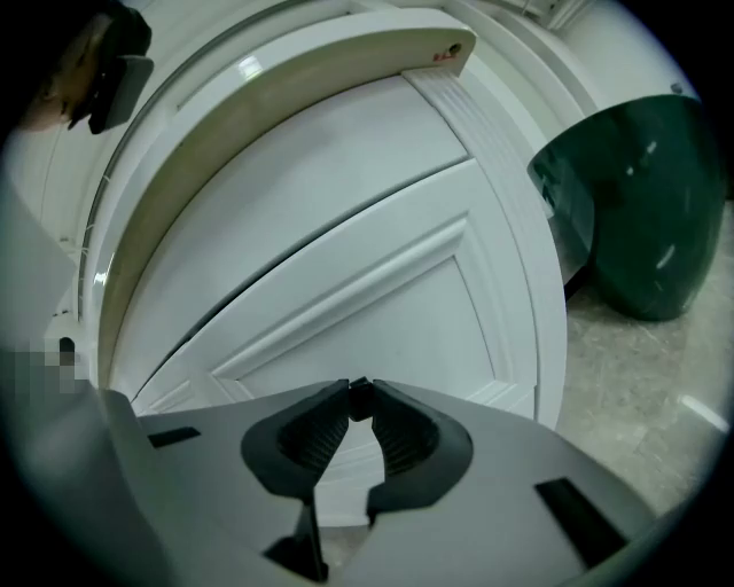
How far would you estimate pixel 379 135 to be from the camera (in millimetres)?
88

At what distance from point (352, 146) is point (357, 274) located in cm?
8.3

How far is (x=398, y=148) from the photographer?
0.089 m

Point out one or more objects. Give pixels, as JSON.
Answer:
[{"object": "drawer", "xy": [377, 287]}, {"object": "dark green bin", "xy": [632, 194]}, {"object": "small dark knob", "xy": [358, 401]}]

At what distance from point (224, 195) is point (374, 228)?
0.362ft

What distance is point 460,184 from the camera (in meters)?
0.094

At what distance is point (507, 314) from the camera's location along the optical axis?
0.385ft

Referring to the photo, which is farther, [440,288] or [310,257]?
[440,288]

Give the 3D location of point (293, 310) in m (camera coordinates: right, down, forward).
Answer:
(-0.047, 0.010, 0.109)

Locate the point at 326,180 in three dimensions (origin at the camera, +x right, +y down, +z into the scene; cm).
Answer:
(-2.4, -7.0, 9.3)

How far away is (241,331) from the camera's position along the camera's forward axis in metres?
0.110

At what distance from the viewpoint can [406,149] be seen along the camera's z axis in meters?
0.089

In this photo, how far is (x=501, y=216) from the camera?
10.1cm

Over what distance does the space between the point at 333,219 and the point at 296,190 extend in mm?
31

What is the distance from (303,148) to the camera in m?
0.089

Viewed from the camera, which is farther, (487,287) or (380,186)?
(487,287)

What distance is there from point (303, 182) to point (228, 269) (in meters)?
0.078
